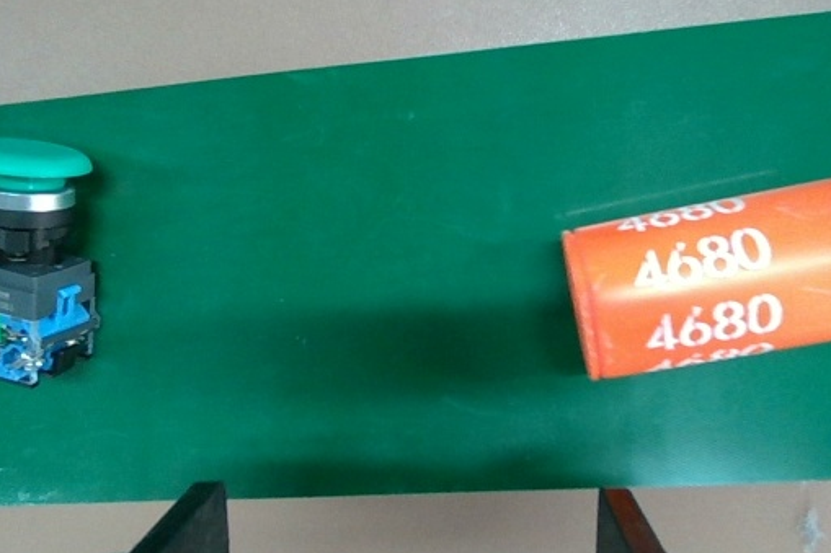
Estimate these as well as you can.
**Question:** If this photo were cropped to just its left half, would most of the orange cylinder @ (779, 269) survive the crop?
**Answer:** No

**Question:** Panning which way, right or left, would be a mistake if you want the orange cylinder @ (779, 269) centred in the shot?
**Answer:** Left

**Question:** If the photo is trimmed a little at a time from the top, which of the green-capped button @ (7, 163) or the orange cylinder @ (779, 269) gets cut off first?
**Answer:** The green-capped button

